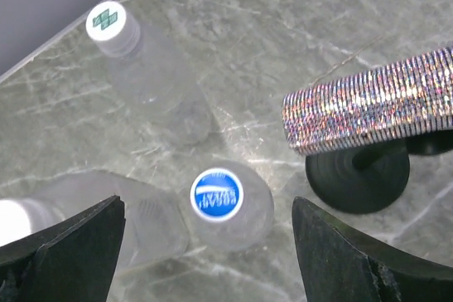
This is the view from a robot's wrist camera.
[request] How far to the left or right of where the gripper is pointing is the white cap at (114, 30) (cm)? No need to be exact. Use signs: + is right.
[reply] -6
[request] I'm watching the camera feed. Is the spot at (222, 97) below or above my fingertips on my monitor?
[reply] Above.
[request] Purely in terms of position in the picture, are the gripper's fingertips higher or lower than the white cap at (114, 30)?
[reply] Lower.
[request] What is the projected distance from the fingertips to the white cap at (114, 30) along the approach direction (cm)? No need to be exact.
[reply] 11
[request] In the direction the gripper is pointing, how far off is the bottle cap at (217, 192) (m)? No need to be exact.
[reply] 0.02
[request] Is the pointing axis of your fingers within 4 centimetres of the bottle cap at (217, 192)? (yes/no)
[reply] Yes.
